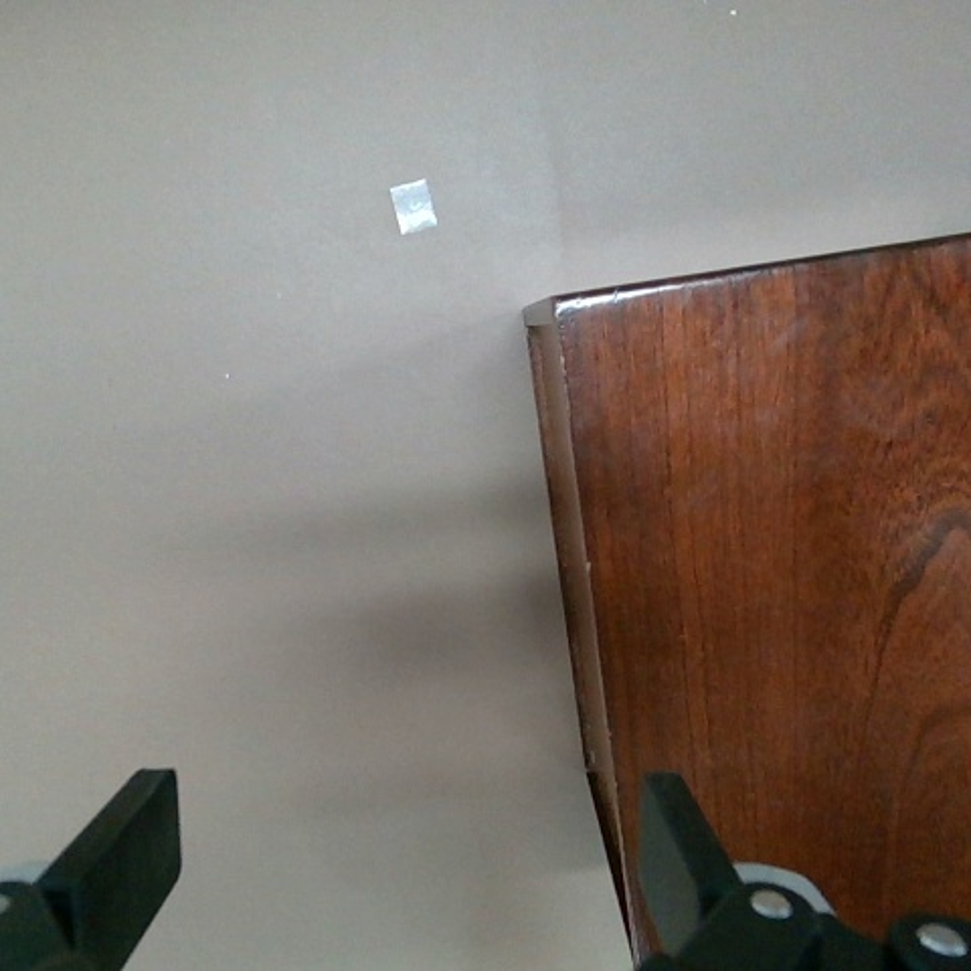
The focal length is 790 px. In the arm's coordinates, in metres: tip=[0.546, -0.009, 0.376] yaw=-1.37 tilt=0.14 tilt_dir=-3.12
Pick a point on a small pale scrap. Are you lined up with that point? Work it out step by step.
Small pale scrap: pixel (415, 211)
Going straight down, the gripper lands at: (457, 459)
Offset right in the picture ≈ -0.024 m
Offset up in the picture ≈ 0.162 m
Picture right, in the arm's axes = (cos(yaw), sin(yaw)) = (cos(-1.37), sin(-1.37)) = (0.199, -0.980)
Picture up, in the arm's axes = (-sin(yaw), cos(yaw)) = (0.980, 0.199)
Move = offset right × picture right + offset up × picture up = -0.024 × (0.199, -0.980) + 0.162 × (0.980, 0.199) = (0.154, 0.056) m
Goal = tip + move = (0.546, -0.009) + (0.154, 0.056) = (0.700, 0.047) m
Distance to move = √(0.154² + 0.056²) = 0.164 m
Lined up (within 0.02 m)? 0.164 ≥ 0.02, so no
